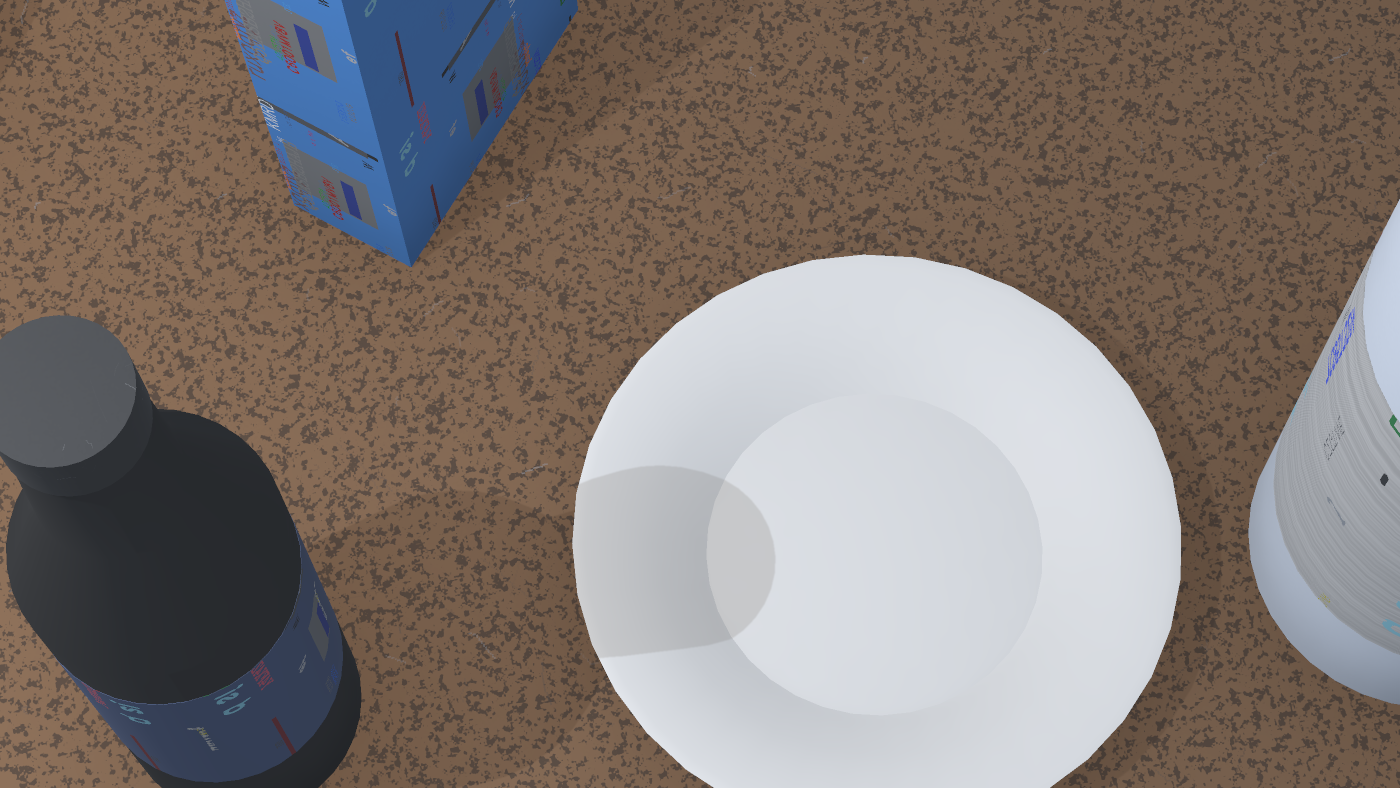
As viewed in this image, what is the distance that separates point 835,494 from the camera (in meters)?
0.80

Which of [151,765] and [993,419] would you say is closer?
[151,765]

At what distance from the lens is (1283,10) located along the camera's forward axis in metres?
0.85

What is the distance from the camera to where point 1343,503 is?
0.69 metres

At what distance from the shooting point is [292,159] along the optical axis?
0.79 meters

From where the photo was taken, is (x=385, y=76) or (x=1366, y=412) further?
(x=385, y=76)

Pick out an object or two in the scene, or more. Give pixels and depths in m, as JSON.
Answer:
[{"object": "bottle", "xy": [167, 572], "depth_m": 0.618}]

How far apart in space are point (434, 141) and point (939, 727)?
19.8 cm

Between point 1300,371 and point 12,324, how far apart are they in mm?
343

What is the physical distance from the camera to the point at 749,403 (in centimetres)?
80.0

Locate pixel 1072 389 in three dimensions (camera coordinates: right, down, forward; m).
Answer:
(0.097, -0.001, 0.793)

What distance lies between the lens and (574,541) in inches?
30.59

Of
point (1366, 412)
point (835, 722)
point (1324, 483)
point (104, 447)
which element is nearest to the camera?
point (104, 447)

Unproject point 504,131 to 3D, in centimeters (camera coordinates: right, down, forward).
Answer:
(-5.3, -7.2, 83.6)

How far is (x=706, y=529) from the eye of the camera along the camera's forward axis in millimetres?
792

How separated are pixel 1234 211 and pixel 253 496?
0.31 meters

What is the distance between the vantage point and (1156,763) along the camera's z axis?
774 mm

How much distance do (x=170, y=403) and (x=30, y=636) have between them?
2.82 inches
